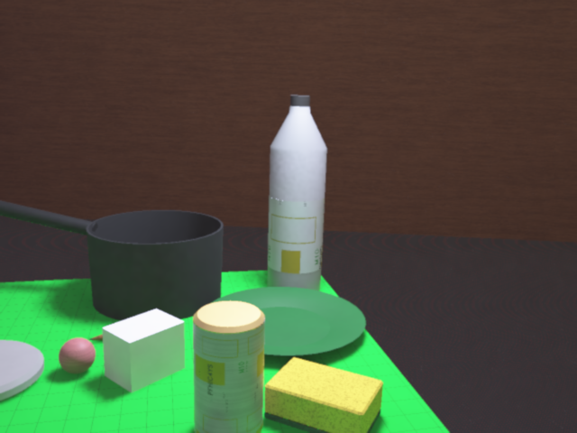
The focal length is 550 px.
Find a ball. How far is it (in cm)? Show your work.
Pixel: (77, 355)
Endpoints: (59, 355), (95, 355)
Size in the image = 95 − 59 = 36 px
Physical size ≈ 3.8 cm
Distance = focal length × physical size / size in the image = 550 × 3.8 / 36 = 58.1 cm
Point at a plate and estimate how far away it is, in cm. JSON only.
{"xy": [302, 319], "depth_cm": 78.1}
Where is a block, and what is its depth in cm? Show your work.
Pixel: (143, 349)
Endpoints: (104, 364), (184, 336)
Size in the image = √((184 − 104)² + (364 − 336)²) = 85 px
Physical size ≈ 9.1 cm
Distance = focal length × physical size / size in the image = 550 × 9.1 / 85 = 58.9 cm
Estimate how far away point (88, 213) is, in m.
4.121
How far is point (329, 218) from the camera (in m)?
4.000
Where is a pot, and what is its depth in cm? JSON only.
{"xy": [144, 266], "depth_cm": 74.3}
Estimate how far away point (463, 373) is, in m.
2.074
